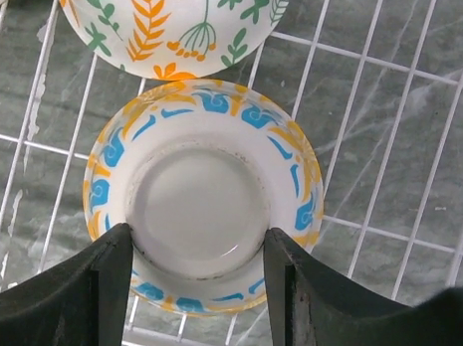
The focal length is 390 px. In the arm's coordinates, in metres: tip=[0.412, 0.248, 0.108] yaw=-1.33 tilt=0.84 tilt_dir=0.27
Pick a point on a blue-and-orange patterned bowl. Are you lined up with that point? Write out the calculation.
Blue-and-orange patterned bowl: pixel (202, 164)
Where the gripper would land, going straight down: (207, 231)
Gap right in the picture ≈ -0.002 m
Gap up in the picture ≈ 0.025 m
Picture right, in the arm's axes = (cos(yaw), sin(yaw)) = (cos(-1.33), sin(-1.33)) = (0.238, -0.971)
Picture up, in the arm's axes = (-sin(yaw), cos(yaw)) = (0.971, 0.238)
Move = gap right × picture right + gap up × picture up = -0.002 × (0.238, -0.971) + 0.025 × (0.971, 0.238) = (0.024, 0.008) m
Goal = tip + move = (0.412, 0.248) + (0.024, 0.008) = (0.436, 0.256) m
Distance to move = √(0.024² + 0.008²) = 0.025 m
Lined up (within 0.02 m)? 0.025 ≥ 0.02, so no
